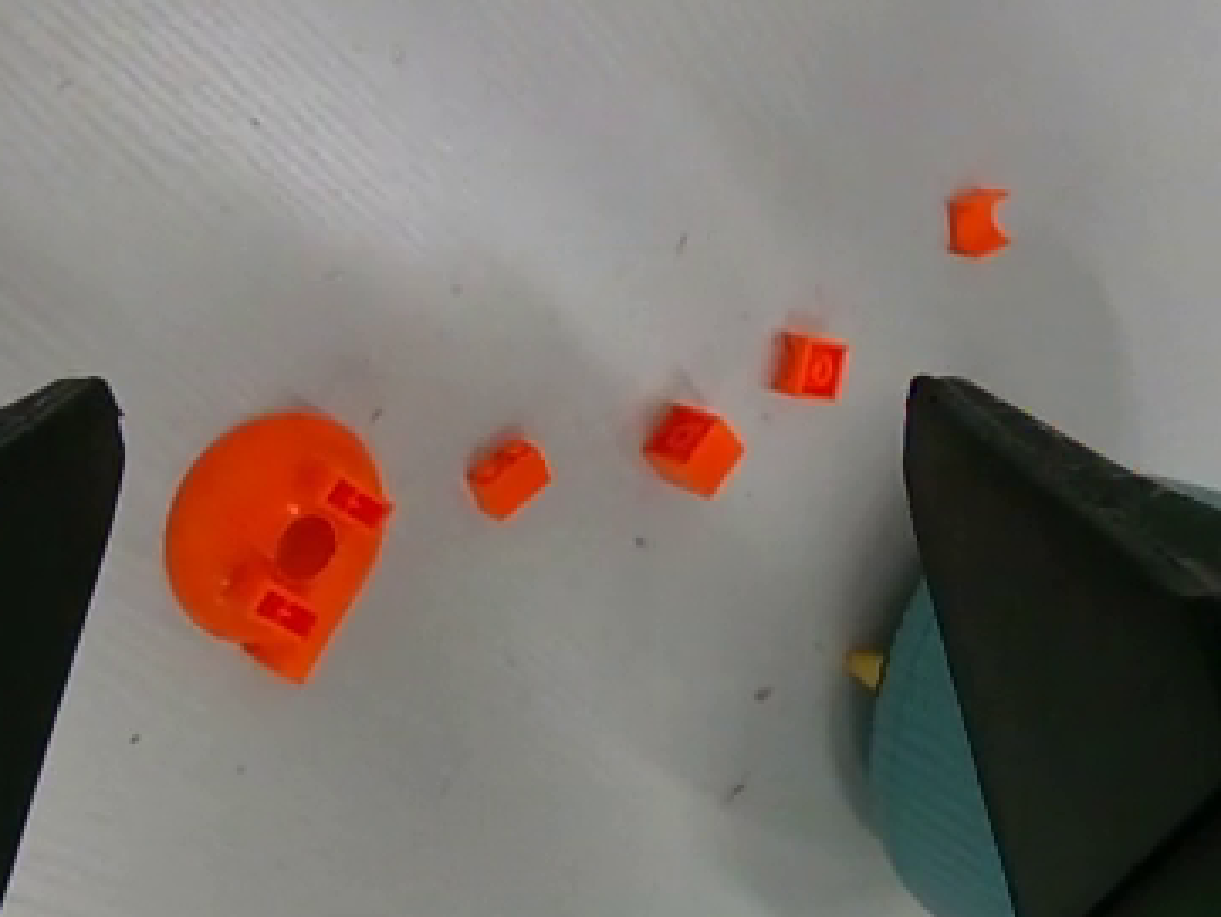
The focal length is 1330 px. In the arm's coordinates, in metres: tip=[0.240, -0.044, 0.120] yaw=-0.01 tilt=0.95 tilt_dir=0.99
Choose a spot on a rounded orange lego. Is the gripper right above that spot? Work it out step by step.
Rounded orange lego: at (279, 516)
Where the gripper would land: (140, 286)
Gap right in the picture: about 0.021 m
Gap up in the picture: about -0.045 m
Picture right, in the arm's axes = (cos(yaw), sin(yaw)) = (cos(-0.01), sin(-0.01)) = (1.000, -0.010)
Picture up, in the arm's axes = (-sin(yaw), cos(yaw)) = (0.010, 1.000)
Move = gap right * picture right + gap up * picture up = 0.021 * (1.000, -0.010) + (-0.045) * (0.010, 1.000) = (0.021, -0.045) m
Target = tip + move = (0.240, -0.044) + (0.021, -0.045) = (0.261, -0.089) m
Length of the move = sqrt(0.021^2 + (-0.045)^2) = 0.050 m
Lined up (within 0.02 m)? 0.050 >= 0.02, so no
